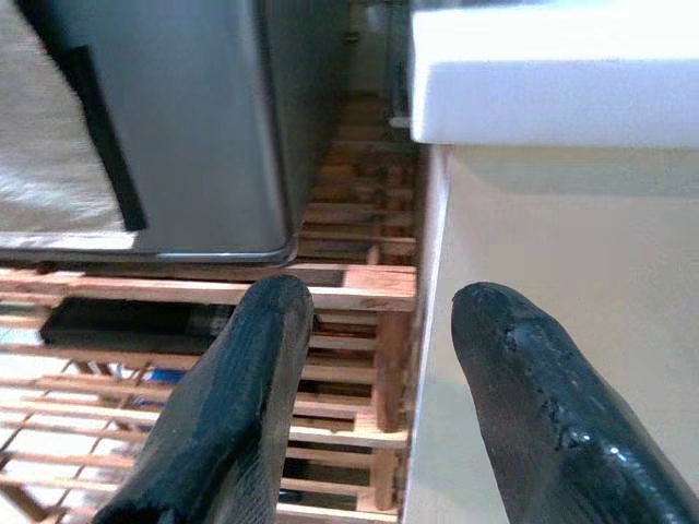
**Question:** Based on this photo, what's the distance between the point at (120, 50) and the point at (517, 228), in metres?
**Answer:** 0.24 metres

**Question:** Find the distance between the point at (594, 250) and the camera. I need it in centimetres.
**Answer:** 21 centimetres

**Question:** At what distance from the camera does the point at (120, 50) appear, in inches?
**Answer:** 10 inches

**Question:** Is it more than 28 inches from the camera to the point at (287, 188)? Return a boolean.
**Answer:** false

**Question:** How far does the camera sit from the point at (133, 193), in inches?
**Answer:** 12 inches

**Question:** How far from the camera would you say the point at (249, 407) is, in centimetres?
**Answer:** 6 centimetres

